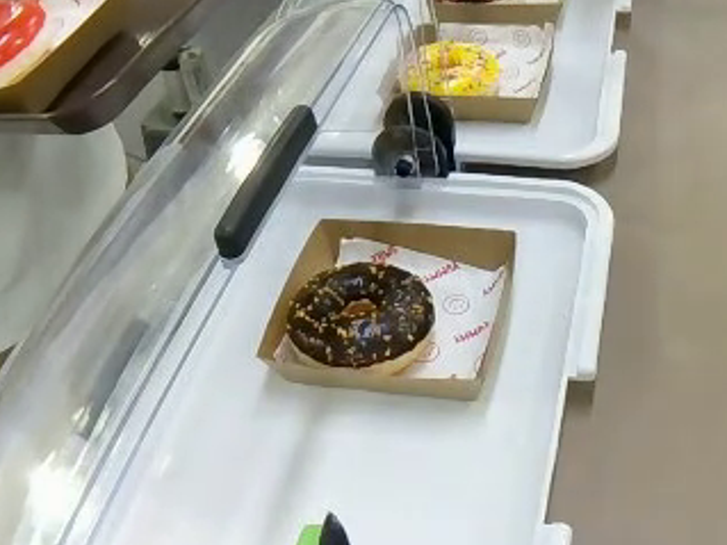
Find the distance between the chocolate donut at (363, 313) and the camera. Roughly is fine. Answer: 52 centimeters
What's the depth to the point at (149, 436)? Roughly is fine. Answer: 51 centimeters
For the point at (614, 436) and the point at (64, 388), which is farther from the camera? Answer: the point at (614, 436)
Now determine: the point at (80, 361) or the point at (696, 149), which is farther from the camera? Answer: the point at (696, 149)
the point at (573, 1) further from lens than the point at (174, 279)
(Y/N) Answer: Y
